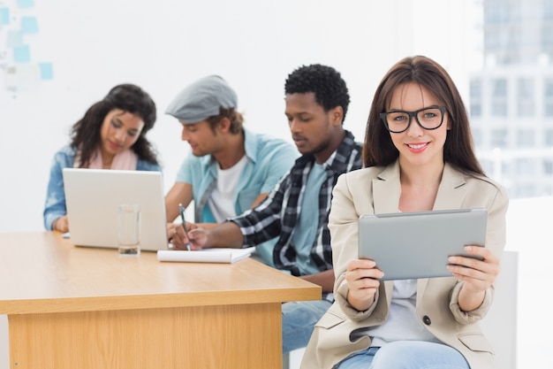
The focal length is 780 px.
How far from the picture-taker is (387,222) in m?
1.64

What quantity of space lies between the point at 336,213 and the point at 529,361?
6.76 ft

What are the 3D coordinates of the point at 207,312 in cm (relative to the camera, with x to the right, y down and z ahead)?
(-18, 33, 202)

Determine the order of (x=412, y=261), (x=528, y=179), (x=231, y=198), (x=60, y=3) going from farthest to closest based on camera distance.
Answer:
(x=528, y=179)
(x=60, y=3)
(x=231, y=198)
(x=412, y=261)

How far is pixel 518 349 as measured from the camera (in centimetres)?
255

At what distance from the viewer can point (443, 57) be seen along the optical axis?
520 centimetres

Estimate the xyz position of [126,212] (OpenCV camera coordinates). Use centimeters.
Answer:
(-50, 9, 262)

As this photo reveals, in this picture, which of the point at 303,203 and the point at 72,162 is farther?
the point at 72,162

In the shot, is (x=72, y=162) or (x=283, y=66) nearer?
(x=72, y=162)

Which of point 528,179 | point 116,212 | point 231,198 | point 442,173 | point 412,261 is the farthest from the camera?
point 528,179

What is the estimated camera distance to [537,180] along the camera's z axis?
552 centimetres

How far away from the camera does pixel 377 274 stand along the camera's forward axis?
5.54ft

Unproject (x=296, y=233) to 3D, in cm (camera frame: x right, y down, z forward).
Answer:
(7, 18, 283)

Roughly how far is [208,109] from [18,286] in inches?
63.6

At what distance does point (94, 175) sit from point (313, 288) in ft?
3.59

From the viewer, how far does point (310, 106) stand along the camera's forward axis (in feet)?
9.29

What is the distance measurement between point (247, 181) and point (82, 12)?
1.74 m

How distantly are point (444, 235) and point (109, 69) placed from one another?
331 centimetres

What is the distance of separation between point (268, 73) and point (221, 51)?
0.35m

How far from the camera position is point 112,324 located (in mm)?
1960

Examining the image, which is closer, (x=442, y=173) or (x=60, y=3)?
(x=442, y=173)

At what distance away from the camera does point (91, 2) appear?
14.9 ft

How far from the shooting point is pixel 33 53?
4.41 metres
